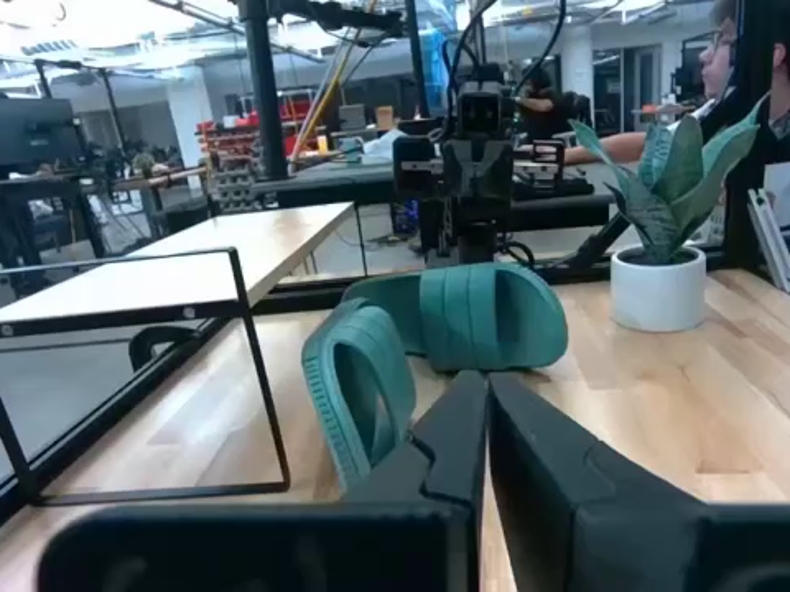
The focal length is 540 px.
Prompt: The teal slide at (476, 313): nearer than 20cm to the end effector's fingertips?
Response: No

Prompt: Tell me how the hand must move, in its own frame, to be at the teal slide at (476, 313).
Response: Right 2.2cm, down 10.5cm, forward 31.7cm

